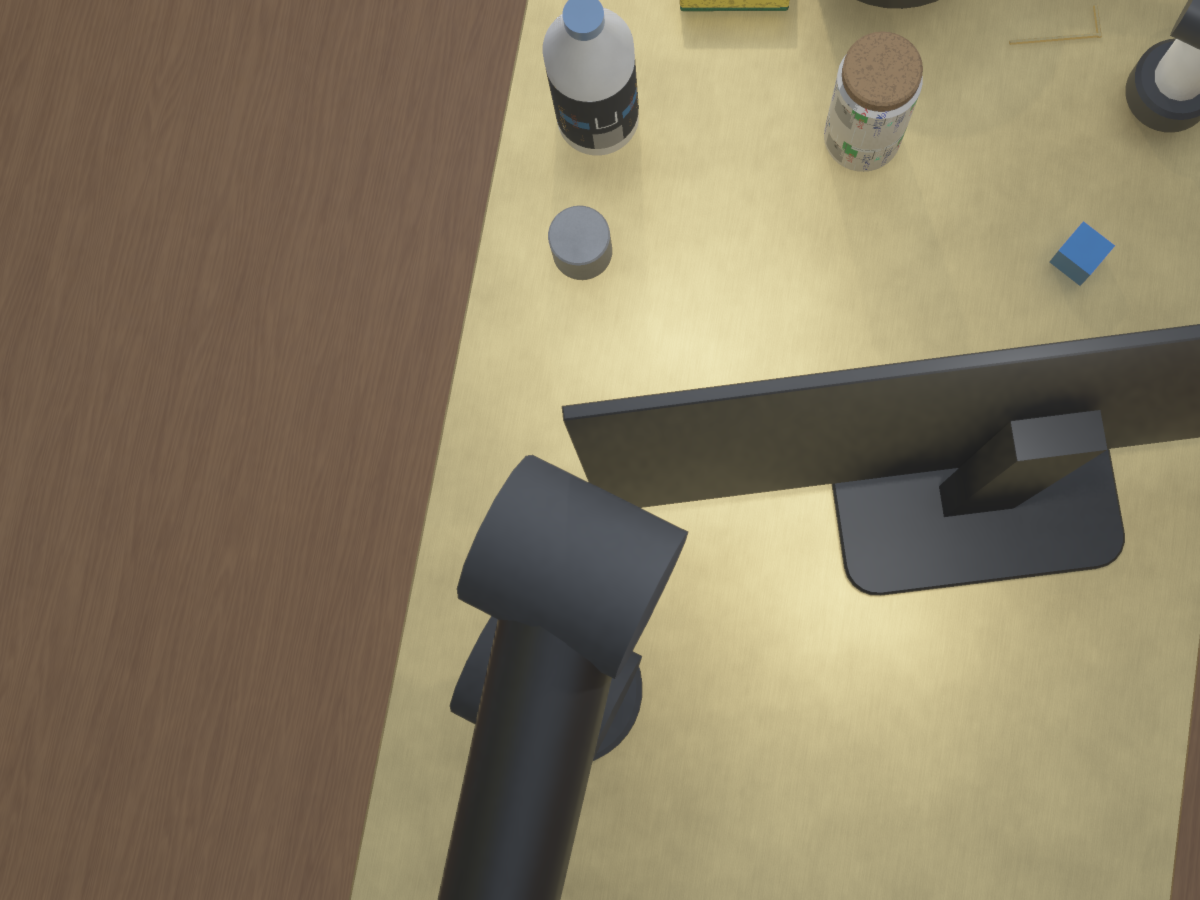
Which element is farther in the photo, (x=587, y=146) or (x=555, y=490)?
(x=587, y=146)

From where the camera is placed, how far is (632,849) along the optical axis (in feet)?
3.86

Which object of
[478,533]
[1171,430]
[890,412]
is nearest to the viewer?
[478,533]

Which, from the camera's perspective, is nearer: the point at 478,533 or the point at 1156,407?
the point at 478,533

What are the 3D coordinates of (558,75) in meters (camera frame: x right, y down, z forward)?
(-0.031, -0.282, 1.144)

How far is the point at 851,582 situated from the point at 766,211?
12.36 inches

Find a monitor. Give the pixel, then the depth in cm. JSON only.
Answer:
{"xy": [919, 427], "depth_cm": 92.9}

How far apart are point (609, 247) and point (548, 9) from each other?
0.759 ft

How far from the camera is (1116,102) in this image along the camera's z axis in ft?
4.13

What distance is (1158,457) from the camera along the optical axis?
1.21 meters

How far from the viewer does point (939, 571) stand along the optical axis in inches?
46.91

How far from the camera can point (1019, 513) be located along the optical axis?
119.6 centimetres

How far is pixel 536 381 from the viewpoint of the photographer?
1.25 metres

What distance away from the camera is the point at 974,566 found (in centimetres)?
119.1

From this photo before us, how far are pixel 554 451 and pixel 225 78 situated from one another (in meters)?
1.28

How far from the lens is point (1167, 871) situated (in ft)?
3.78

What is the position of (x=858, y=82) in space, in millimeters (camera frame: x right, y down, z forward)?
(192, -273, 1128)

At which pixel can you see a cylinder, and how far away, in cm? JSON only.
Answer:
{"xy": [580, 242], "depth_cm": 121.7}

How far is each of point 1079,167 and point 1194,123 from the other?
0.10 metres
